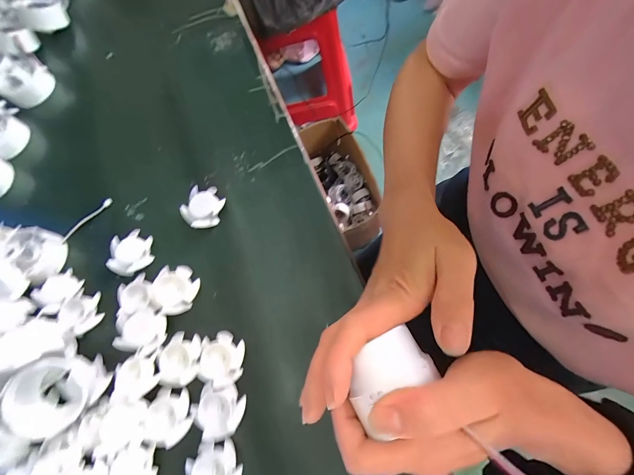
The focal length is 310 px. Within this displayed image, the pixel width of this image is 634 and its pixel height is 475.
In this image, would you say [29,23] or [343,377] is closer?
[343,377]

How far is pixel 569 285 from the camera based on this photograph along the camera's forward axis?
0.216m

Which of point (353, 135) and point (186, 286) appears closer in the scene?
point (186, 286)

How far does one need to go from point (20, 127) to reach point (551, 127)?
21.83 inches

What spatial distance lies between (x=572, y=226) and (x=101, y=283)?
1.331ft

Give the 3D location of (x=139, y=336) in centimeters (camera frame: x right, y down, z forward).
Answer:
(-15.8, 8.8, 27.3)

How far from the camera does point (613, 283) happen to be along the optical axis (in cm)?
18.7

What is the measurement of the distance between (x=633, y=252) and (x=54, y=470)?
1.411ft

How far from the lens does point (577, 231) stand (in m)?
0.207

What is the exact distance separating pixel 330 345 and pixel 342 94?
1.052 meters

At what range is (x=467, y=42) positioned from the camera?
27.5 centimetres

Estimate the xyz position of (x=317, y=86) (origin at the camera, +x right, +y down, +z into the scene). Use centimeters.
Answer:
(0.3, -67.2, 136.1)

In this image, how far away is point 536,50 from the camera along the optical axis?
204 mm

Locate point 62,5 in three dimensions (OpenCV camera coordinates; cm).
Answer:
(-35.0, -31.8, 42.1)

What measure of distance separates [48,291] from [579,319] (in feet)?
1.500

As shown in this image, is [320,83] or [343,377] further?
[320,83]

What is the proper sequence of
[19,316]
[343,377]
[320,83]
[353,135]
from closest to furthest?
[343,377] → [19,316] → [353,135] → [320,83]

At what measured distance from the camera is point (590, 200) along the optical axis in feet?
0.656

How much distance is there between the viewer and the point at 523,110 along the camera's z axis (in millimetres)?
219

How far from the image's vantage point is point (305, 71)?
51.69 inches

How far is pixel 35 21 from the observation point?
1.317ft

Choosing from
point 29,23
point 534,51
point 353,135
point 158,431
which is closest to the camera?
point 534,51

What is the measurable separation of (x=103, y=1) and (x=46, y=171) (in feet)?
0.980
